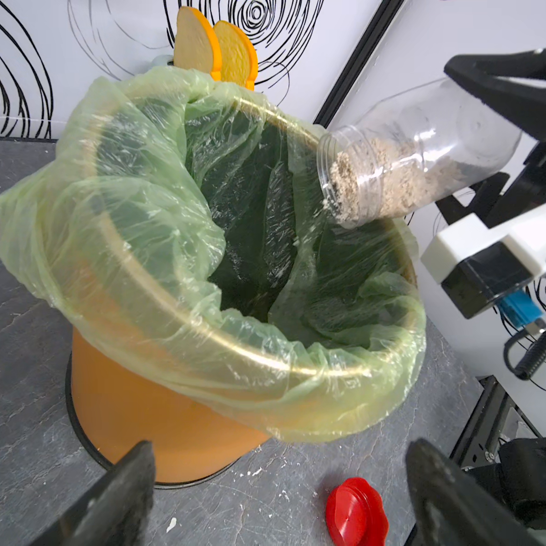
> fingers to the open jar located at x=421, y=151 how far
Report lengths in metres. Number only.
0.190
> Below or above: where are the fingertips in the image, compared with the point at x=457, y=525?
above
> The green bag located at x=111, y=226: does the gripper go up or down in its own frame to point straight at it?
up
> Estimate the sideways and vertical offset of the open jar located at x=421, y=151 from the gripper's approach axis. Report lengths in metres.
right 0.093, then up 0.066
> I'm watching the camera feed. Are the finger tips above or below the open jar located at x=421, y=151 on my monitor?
below
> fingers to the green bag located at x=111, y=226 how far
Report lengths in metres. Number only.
0.097
